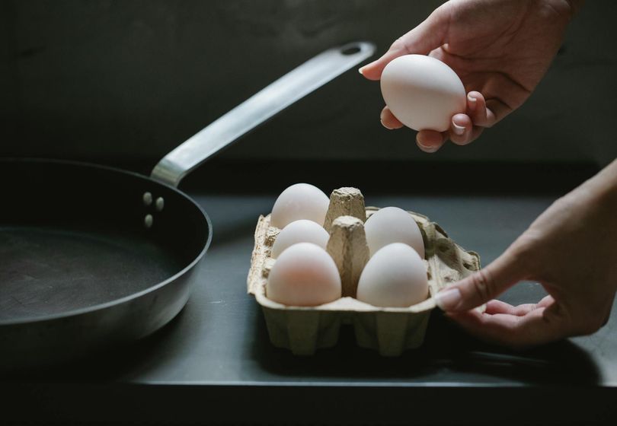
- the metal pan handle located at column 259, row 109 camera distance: 80.9cm
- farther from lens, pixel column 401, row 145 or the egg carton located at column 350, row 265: pixel column 401, row 145
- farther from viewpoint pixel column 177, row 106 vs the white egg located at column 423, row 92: pixel column 177, row 106
